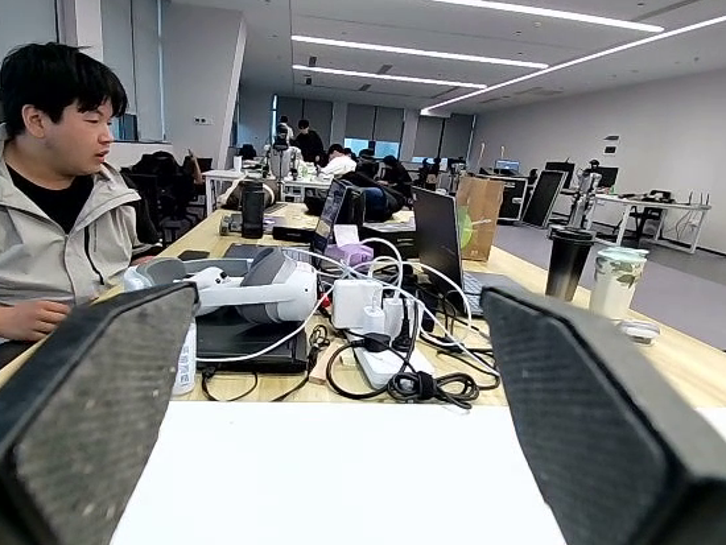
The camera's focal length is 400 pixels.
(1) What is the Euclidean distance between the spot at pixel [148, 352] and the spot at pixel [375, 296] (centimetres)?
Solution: 57.2
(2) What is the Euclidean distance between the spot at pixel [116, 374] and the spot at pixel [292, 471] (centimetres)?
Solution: 35.6
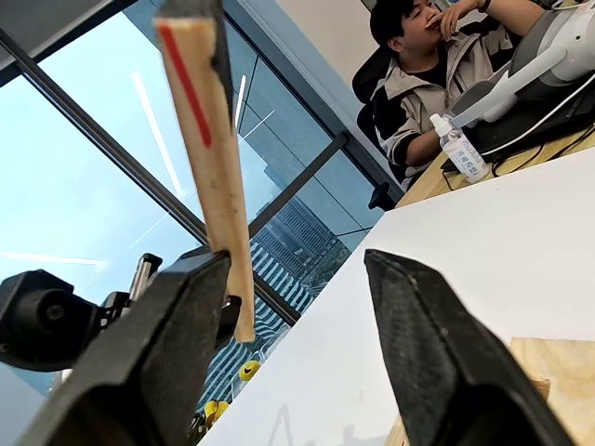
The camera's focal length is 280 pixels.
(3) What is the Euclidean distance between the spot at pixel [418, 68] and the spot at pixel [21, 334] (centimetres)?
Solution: 125.7
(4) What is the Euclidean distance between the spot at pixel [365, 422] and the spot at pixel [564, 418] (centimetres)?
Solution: 17.9
